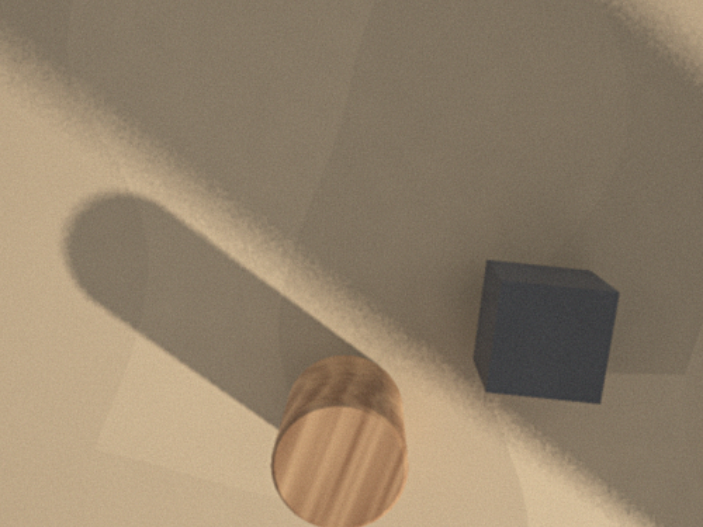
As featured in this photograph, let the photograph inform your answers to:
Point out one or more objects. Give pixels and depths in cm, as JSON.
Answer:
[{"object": "cylinder", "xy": [342, 444], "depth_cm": 14.9}, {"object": "cube", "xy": [544, 332], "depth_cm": 15.4}]

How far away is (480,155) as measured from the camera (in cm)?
17.0

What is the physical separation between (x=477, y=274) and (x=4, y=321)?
99 millimetres

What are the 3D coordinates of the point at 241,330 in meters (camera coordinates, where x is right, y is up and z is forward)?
(-0.023, -0.014, 0.177)

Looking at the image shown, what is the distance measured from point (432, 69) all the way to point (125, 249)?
0.235ft

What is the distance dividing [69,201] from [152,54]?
0.034 metres

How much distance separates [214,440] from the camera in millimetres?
182

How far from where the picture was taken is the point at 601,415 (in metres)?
0.179

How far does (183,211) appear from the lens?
0.568 ft

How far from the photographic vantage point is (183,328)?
0.178 m

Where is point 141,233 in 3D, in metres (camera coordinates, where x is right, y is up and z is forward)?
(-0.043, 0.006, 0.174)

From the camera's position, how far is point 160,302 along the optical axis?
177mm

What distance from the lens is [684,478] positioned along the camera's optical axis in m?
0.181

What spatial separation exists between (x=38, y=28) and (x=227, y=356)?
7.5 centimetres

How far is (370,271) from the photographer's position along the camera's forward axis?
0.174 meters
